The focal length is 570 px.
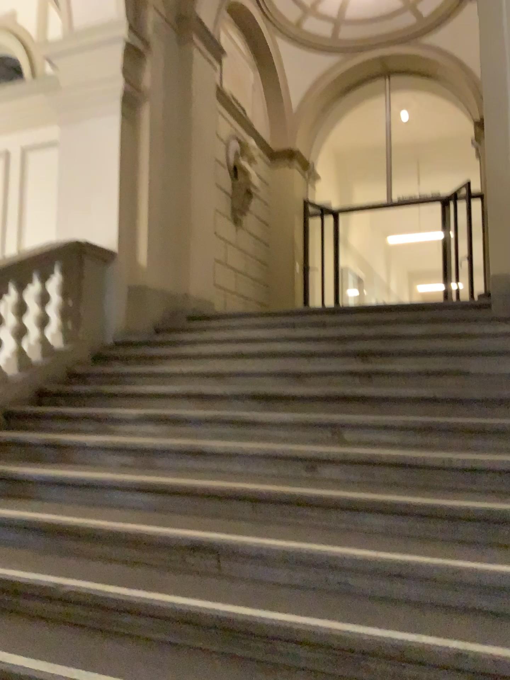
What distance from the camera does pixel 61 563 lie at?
7.64 feet

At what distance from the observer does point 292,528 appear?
2.38 m

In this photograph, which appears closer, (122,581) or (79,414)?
(122,581)

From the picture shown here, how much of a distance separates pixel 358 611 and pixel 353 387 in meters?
1.78

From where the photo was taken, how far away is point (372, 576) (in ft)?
6.72

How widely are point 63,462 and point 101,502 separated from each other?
52 cm

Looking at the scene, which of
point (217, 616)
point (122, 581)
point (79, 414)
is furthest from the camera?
point (79, 414)

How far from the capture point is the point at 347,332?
4.34m

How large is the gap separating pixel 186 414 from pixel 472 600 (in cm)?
208

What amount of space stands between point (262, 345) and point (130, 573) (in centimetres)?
243

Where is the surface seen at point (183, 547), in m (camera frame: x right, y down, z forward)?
(-0.31, 0.88, 2.40)

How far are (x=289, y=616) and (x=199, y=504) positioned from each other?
905mm

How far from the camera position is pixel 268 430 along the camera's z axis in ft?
10.7

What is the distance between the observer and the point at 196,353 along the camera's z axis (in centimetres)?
455

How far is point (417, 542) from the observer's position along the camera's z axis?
2.18 m

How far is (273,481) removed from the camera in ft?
8.98

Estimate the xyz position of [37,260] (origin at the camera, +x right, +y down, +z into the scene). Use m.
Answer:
(-1.70, -0.60, 4.42)

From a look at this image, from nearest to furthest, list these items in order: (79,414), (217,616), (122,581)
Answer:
(217,616) → (122,581) → (79,414)

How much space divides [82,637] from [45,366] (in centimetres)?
275

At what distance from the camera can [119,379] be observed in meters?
4.23

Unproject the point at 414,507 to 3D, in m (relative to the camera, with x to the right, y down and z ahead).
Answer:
(0.66, 0.71, 2.38)
